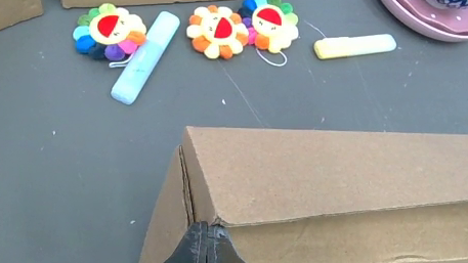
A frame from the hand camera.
will need to grip the flower toy located at column 216, row 30, how wide is it
Answer in cm.
6.7 centimeters
Please tell me the depth of the blue tube located at column 132, row 79 as seen from the camera. Answer in cm.
37.9 centimeters
What's the distance to the flower toy located at column 216, row 30 from the camera position? Answer in cm.
42.5 centimeters
